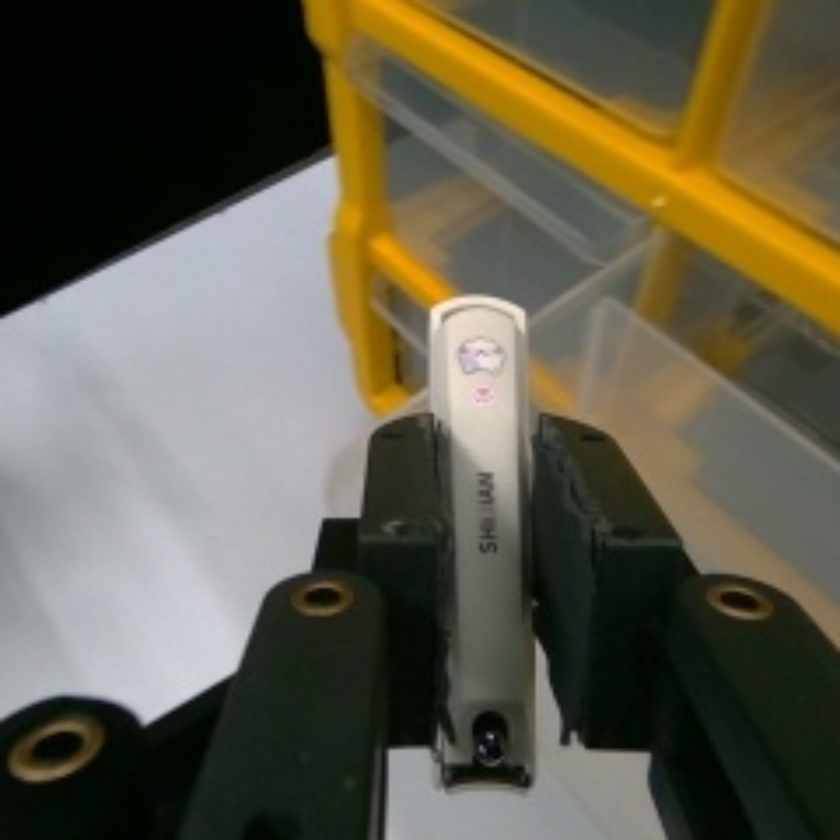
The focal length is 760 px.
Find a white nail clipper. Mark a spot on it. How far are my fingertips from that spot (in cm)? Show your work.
Where the fingertips would meet: at (468, 464), depth: about 11.2 cm
White nail clipper: at (477, 323), depth: about 9.4 cm
Forward = object depth - fingertip depth = 9.4 - 11.2 = -1.8 cm
Right of the fingertips: about 0.0 cm
Down from the fingertips: about -1.8 cm
Straight-line distance = sqrt(forward^2 + right^2 + down^2) = sqrt((-1.8)^2 + 0.0^2 + (-1.8)^2) = 2.5 cm
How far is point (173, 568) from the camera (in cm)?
35.4
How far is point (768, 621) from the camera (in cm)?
6.3
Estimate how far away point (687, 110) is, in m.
0.159
